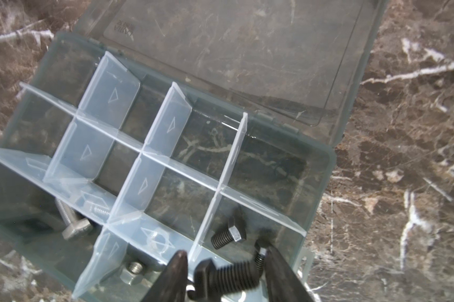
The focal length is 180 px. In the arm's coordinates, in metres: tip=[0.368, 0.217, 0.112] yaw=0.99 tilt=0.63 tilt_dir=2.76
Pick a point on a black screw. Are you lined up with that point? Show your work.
Black screw: pixel (233, 233)
Spot straight below the gripper: (236, 227)
Error right in the image ~ -0.003 m
Error up in the image ~ -0.007 m
Image right, in the arm's axes = (cos(yaw), sin(yaw)) = (cos(0.99), sin(0.99)) = (0.549, 0.836)
Image up, in the arm's axes = (-sin(yaw), cos(yaw)) = (-0.836, 0.549)
Move = error right * image right + error up * image up = -0.003 * (0.549, 0.836) + (-0.007) * (-0.836, 0.549) = (0.004, -0.006) m
Goal = tip + move = (0.368, 0.217) + (0.004, -0.006) = (0.372, 0.211) m
Length of the move = sqrt(0.004**2 + (-0.006)**2) = 0.007 m
Lined up (within 0.02 m)? 0.007 < 0.02, so yes
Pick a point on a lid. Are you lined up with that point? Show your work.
Lid: pixel (279, 55)
Spot straight below the gripper: (236, 227)
Error right in the image ~ 0.050 m
Error up in the image ~ 0.176 m
Image right, in the arm's axes = (cos(yaw), sin(yaw)) = (cos(0.99), sin(0.99)) = (0.549, 0.836)
Image up, in the arm's axes = (-sin(yaw), cos(yaw)) = (-0.836, 0.549)
Move = error right * image right + error up * image up = 0.050 * (0.549, 0.836) + 0.176 * (-0.836, 0.549) = (-0.120, 0.138) m
Goal = tip + move = (0.368, 0.217) + (-0.120, 0.138) = (0.248, 0.355) m
Length of the move = sqrt((-0.120)**2 + 0.138**2) = 0.183 m
Lined up (within 0.02 m)? 0.183 >= 0.02, so no
